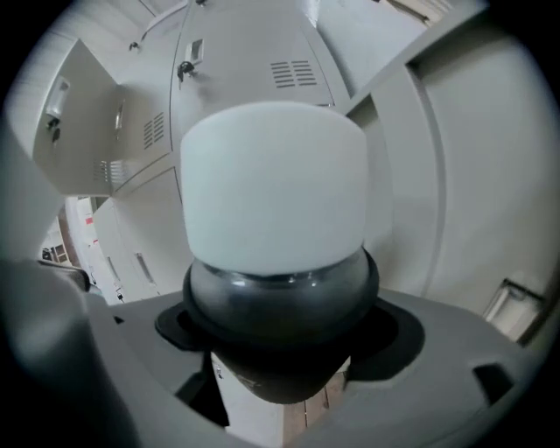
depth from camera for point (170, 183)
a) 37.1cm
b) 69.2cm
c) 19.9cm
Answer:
c)
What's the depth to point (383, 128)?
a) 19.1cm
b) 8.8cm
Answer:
b)
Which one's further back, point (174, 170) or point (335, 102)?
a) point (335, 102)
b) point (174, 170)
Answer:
b)
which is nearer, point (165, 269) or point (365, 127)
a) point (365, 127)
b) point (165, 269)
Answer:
a)
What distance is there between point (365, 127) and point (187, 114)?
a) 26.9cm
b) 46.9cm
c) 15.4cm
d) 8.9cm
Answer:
a)
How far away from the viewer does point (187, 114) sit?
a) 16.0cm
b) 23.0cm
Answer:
a)
